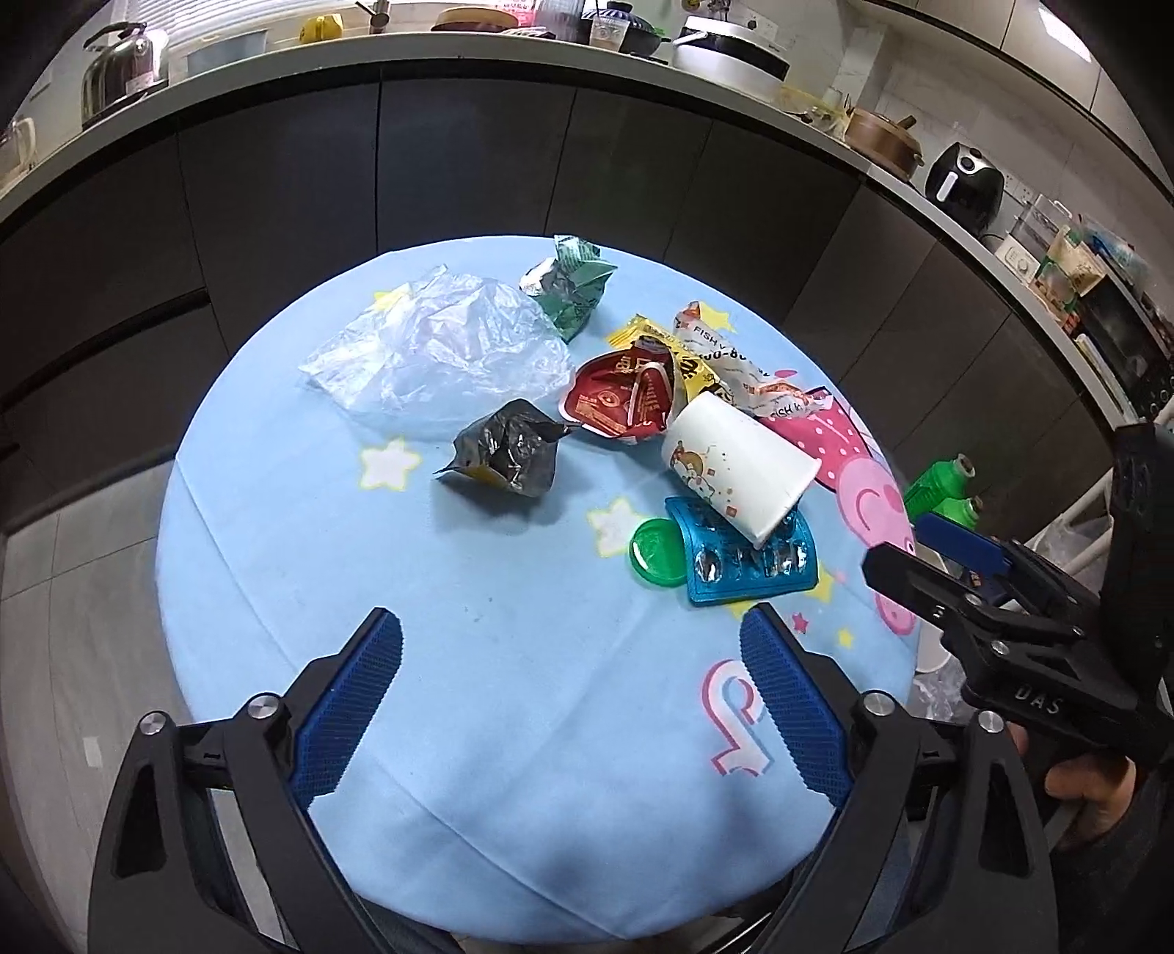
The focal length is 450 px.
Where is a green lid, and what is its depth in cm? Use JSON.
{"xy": [658, 544], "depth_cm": 24.1}
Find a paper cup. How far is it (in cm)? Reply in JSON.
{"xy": [748, 472], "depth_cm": 22.3}
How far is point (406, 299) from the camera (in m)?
0.31
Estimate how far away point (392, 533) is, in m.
0.22
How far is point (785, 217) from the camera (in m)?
1.02
